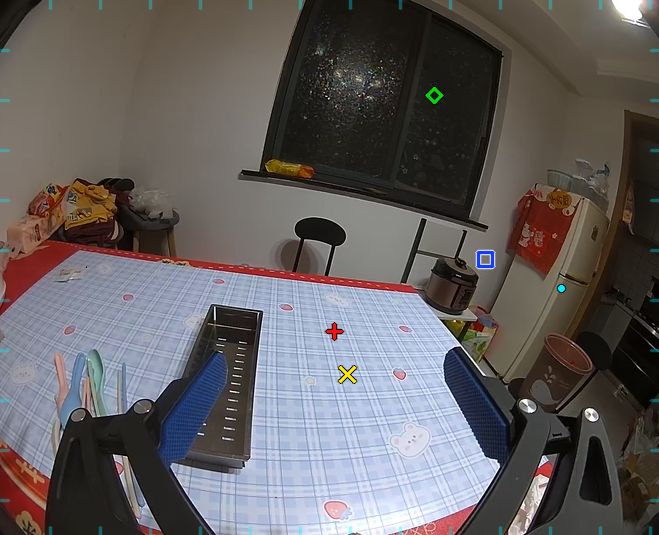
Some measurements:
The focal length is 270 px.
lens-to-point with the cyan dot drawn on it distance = 1.154m
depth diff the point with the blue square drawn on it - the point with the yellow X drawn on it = 1.302m
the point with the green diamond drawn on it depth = 1.330m
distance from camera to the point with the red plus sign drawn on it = 0.517m
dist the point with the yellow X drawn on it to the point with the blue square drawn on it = 1.723m
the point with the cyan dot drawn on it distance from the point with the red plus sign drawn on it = 1.517m
